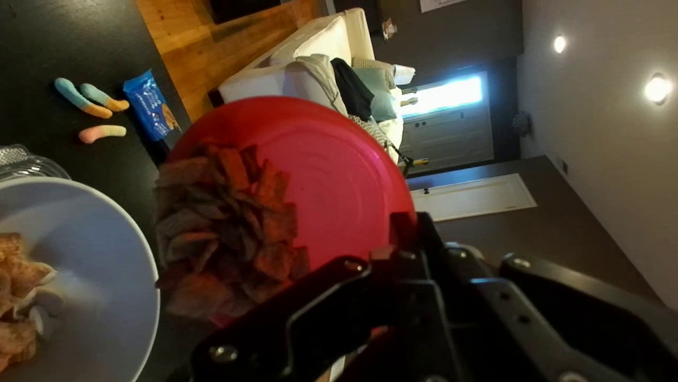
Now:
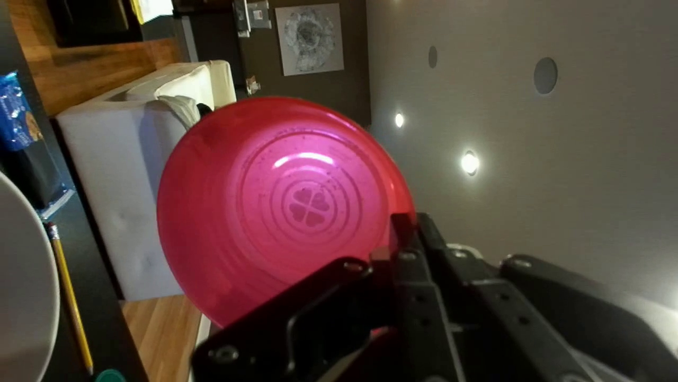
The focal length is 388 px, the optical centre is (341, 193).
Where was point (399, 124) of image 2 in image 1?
[559, 49]
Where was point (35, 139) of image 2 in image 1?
[171, 128]
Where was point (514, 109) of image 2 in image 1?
out of view
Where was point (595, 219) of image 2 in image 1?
out of view
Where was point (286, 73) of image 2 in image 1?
[423, 9]
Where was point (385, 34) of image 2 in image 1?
out of view
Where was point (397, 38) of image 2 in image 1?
out of view
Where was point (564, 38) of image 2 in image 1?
out of view
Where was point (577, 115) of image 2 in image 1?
out of view
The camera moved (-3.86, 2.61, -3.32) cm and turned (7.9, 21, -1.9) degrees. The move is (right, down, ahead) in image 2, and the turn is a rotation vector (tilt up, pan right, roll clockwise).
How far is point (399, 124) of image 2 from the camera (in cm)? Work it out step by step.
In image 1: (559, 49)
Lens distortion: small
With the camera's turn undone = (559, 49) rotated by (-7.9, -21, 1.9) degrees = (396, 125)
Shift in x = 396 - 399 = -3 px, too small to triangulate
Estimated depth ≈ 539.1 cm
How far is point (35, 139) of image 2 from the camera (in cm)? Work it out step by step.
In image 1: (171, 128)
Lens distortion: small
With the camera's turn undone = (171, 128) rotated by (-7.9, -21, 1.9) degrees = (-35, 162)
Shift in x = -35 - 35 = -70 px
Pixels from centre = -35 - 341 = -376 px
Depth = (focal length × move right - pixels from centre × move ahead) / shift = (388 × (-3.86) - (-376) × (-3.32)) / (-70) = (-1497.68 - 1248.32) / (-70) = -2746 / (-70) = 39.2 cm
